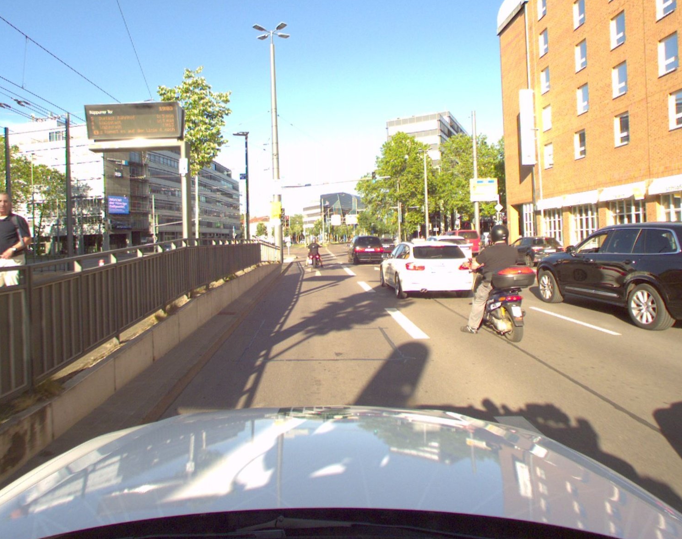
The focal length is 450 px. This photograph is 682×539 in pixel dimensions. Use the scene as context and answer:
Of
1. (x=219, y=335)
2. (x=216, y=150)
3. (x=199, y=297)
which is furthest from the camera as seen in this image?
(x=216, y=150)

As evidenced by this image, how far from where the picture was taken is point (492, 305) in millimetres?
6915

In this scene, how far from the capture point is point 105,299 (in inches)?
167

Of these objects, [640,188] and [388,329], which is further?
[640,188]

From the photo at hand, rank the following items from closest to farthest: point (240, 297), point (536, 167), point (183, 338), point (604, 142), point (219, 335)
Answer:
1. point (183, 338)
2. point (219, 335)
3. point (240, 297)
4. point (604, 142)
5. point (536, 167)

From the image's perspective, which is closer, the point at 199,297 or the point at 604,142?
the point at 199,297

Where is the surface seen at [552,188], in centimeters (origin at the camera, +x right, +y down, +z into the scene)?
(1513, -589, 3336)

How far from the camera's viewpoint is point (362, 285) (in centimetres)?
1484

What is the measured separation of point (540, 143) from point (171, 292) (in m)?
34.6

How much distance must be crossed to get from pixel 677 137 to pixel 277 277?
2017 cm

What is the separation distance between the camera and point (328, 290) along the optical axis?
13407mm

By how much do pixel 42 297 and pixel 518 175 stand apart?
40188mm

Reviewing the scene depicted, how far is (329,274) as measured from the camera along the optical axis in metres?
19.3

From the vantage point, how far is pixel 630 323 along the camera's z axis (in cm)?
823

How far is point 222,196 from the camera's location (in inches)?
1504

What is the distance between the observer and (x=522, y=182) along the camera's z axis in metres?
38.0

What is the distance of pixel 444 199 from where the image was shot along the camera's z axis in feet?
263

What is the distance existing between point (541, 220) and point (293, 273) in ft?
76.9

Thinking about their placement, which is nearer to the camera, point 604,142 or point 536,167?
point 604,142

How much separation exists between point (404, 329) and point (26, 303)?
5.71 meters

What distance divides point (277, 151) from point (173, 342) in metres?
22.5

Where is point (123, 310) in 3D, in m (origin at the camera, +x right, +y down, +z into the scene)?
(-2.34, 0.43, 4.61)

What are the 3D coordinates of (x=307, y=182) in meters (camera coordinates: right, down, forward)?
(-2.61, -6.34, 32.29)
